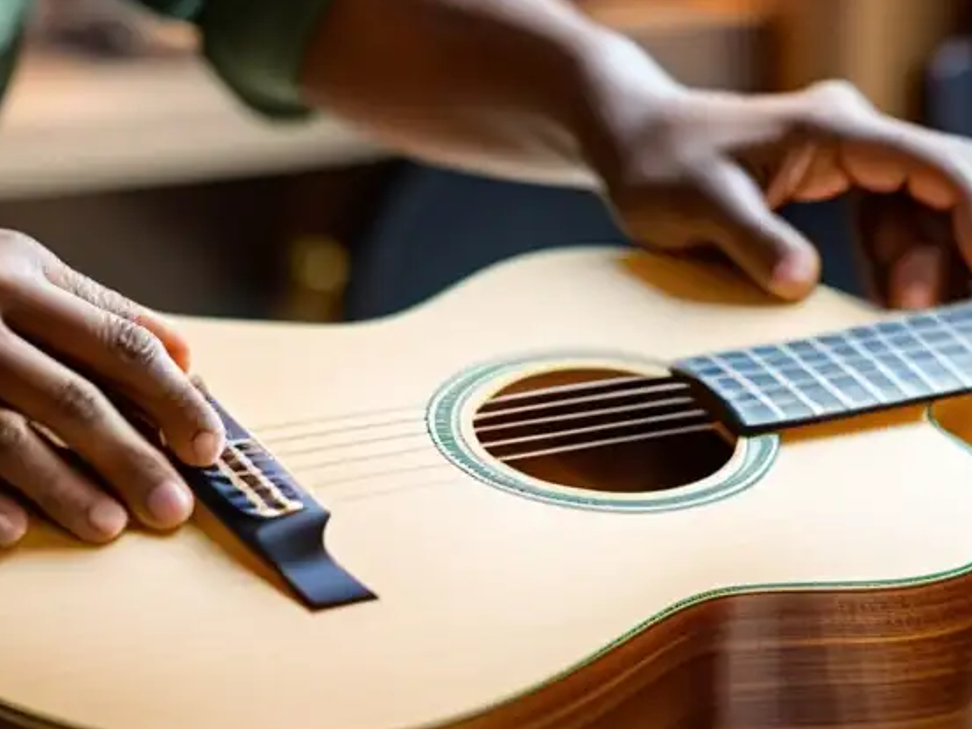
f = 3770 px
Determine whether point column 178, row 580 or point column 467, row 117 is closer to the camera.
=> point column 178, row 580
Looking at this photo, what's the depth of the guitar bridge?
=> 6.0 ft
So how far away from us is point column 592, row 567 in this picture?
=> 5.9 ft
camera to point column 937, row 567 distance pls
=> 6.0 ft
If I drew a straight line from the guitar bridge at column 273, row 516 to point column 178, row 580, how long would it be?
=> 0.2 ft
